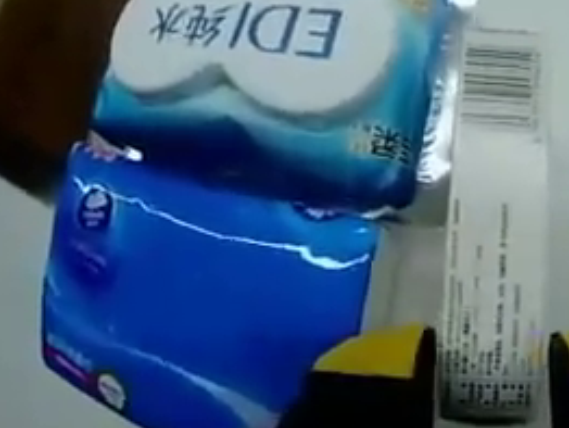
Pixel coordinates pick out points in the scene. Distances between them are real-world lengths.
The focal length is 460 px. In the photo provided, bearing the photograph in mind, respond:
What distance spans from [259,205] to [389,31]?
6.5 centimetres

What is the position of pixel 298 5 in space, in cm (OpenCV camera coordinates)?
(0.1, -6.2, 13.0)

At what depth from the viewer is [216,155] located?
15.1cm

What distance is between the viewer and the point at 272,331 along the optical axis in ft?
0.431

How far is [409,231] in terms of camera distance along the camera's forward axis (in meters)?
0.176

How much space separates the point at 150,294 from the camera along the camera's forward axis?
0.475 ft

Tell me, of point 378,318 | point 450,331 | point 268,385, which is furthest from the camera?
point 378,318

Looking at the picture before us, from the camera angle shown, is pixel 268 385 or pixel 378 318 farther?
pixel 378 318

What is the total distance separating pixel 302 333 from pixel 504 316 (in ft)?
0.183

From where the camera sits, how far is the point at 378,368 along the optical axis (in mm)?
97

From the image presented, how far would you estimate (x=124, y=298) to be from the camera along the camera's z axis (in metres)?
0.148

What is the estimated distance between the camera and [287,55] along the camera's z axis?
12.9cm

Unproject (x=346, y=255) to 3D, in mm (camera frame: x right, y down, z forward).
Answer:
(17, 12, 129)

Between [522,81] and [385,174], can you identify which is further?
[385,174]

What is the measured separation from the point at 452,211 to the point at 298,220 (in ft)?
0.153

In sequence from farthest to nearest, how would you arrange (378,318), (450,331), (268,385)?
(378,318) > (268,385) > (450,331)

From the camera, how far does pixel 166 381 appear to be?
0.140m

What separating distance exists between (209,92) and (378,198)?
6.3 centimetres

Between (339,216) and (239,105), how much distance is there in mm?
45

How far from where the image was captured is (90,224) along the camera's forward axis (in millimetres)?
159

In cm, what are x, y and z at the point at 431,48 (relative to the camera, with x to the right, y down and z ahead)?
(4.6, -5.4, 13.6)

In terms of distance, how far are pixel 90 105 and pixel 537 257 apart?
22.7 centimetres

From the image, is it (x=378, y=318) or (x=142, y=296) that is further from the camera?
(x=378, y=318)
